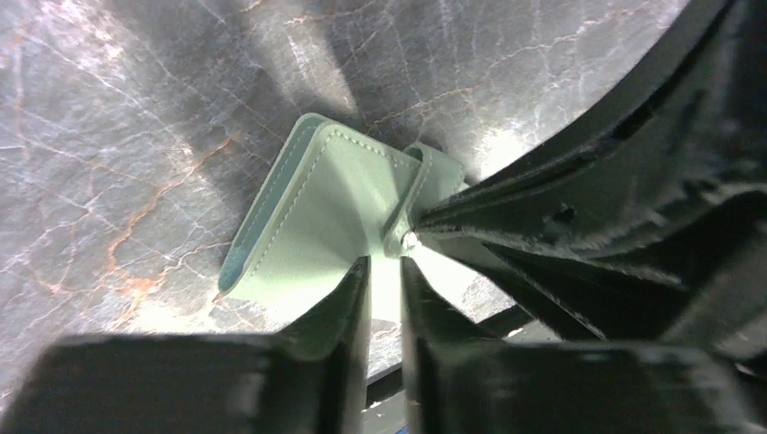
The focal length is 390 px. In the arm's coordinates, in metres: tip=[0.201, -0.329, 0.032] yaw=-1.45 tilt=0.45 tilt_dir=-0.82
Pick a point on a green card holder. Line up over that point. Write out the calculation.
Green card holder: at (347, 192)
Going straight down, the gripper lands at: (380, 259)
Offset right in the picture ≈ -0.010 m
Offset up in the picture ≈ 0.032 m
Picture right, in the arm's axes = (cos(yaw), sin(yaw)) = (cos(-1.45), sin(-1.45)) = (0.121, -0.993)
Picture up, in the arm's axes = (-sin(yaw), cos(yaw)) = (0.993, 0.121)
Move = offset right × picture right + offset up × picture up = -0.010 × (0.121, -0.993) + 0.032 × (0.993, 0.121) = (0.031, 0.014) m
Goal = tip + move = (0.201, -0.329) + (0.031, 0.014) = (0.232, -0.315) m
Distance to move = √(0.031² + 0.014²) = 0.034 m
Lined up to begin with (within 0.02 m)? 0.034 ≥ 0.02, so no
